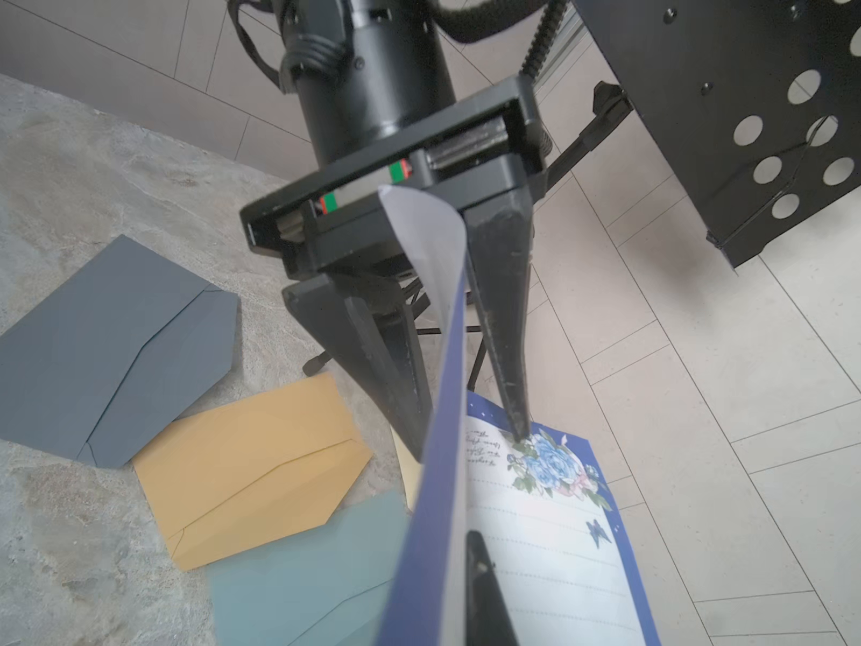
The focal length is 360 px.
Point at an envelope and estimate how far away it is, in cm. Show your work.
Position in the image: (248, 472)
Edges: (233, 403), (279, 538)
Size in the image = sqrt((279 - 233)**2 + (538 - 403)**2) = 143 px
True size ~ 14.4 cm
Depth = focal length * true size / size in the image = 360 * 14.4 / 143 = 36.3 cm
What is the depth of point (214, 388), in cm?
40.0
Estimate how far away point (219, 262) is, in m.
0.48
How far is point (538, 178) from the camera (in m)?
0.12
